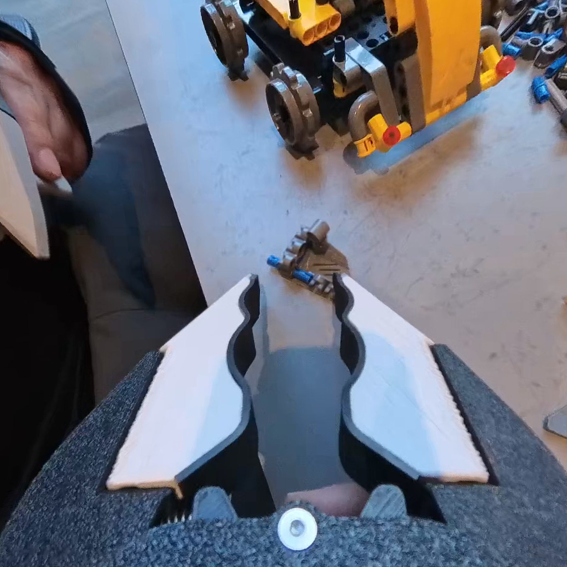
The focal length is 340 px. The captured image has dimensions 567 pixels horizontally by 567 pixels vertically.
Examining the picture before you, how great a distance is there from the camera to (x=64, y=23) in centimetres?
167.3

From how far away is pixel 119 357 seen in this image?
24.6 centimetres

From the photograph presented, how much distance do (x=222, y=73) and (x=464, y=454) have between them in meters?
0.257

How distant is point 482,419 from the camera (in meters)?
0.070

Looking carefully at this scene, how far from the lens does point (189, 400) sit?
0.253 ft

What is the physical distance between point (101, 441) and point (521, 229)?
18.2 cm

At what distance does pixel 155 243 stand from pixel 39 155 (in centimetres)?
10.4

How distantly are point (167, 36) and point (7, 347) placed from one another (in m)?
0.240

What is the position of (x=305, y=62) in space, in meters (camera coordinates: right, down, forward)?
(0.013, -0.116, 0.192)

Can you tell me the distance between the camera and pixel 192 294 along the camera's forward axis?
0.875 ft

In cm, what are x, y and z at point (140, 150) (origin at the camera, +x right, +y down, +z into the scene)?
(-12.3, -11.2, 31.2)

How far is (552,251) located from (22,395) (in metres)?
0.305

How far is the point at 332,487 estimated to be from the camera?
0.126 meters

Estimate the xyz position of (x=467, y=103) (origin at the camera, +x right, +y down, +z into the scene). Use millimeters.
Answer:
(102, -98, 192)

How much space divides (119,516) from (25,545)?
1.3cm

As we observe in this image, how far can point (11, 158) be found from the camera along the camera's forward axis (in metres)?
0.154

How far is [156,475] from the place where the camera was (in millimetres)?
61

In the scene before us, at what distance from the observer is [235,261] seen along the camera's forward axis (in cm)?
17.7
